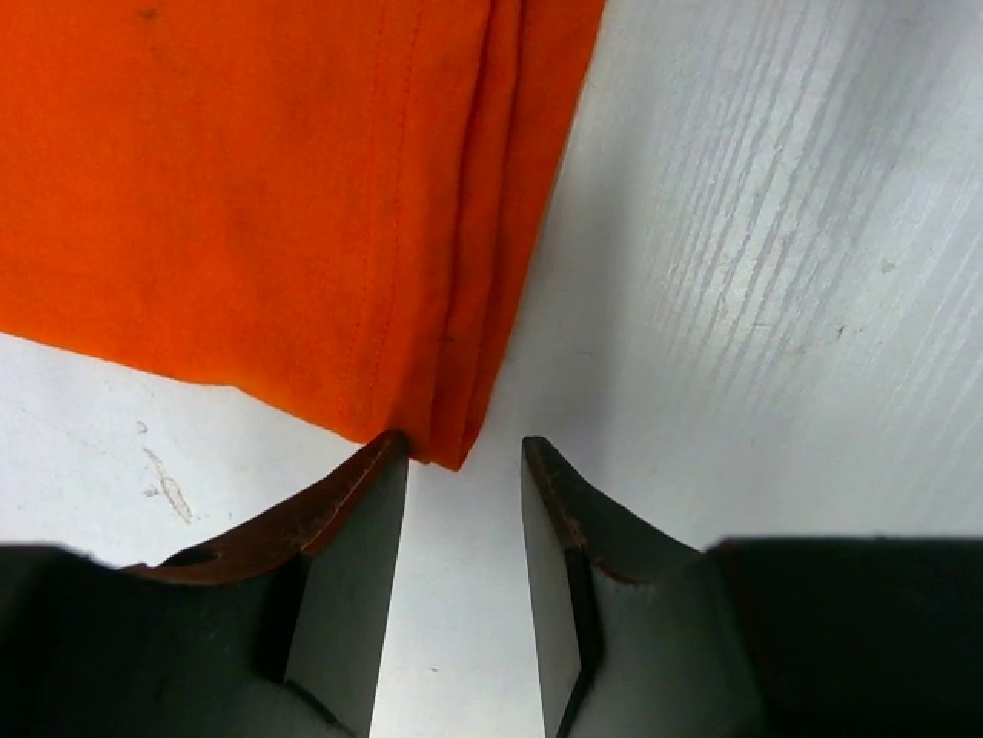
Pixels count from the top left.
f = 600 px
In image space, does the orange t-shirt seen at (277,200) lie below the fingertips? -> No.
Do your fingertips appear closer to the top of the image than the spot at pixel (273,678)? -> Yes.
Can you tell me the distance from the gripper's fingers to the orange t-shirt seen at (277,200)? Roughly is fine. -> Roughly 3 inches.
